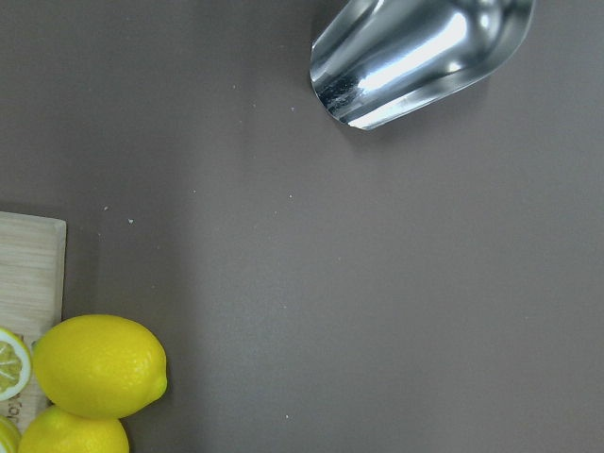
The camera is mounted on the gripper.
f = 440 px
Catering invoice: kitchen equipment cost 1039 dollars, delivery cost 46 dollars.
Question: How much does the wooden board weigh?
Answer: Can't tell from the photo.

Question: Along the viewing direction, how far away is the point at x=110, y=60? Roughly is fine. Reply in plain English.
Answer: 0.30 metres from the camera.

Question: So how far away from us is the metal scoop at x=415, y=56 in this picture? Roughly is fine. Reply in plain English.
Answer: It's 0.30 metres away.

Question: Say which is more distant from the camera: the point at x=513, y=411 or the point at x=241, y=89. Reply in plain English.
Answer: That would be the point at x=513, y=411.

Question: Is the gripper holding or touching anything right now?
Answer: No gripper fingers are clearly visible, and nothing appears to be held in view.

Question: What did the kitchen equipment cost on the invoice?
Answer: 1039 dollars.

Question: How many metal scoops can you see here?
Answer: There is one metal scoop.

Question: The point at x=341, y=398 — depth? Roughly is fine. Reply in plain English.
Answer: Somewhere near 0.36 metres.

